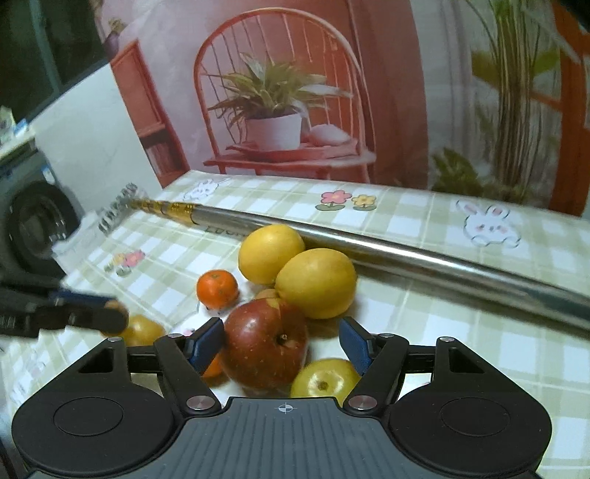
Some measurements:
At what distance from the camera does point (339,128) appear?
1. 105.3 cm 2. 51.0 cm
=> 2.
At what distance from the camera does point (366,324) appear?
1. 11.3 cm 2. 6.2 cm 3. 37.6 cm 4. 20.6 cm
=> 4.
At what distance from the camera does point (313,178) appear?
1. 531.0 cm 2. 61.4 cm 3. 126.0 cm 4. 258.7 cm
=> 2.
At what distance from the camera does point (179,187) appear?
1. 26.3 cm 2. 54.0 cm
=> 2.
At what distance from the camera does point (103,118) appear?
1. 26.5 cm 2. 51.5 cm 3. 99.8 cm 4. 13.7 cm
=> 3.
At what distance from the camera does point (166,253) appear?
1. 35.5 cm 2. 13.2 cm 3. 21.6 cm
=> 1.
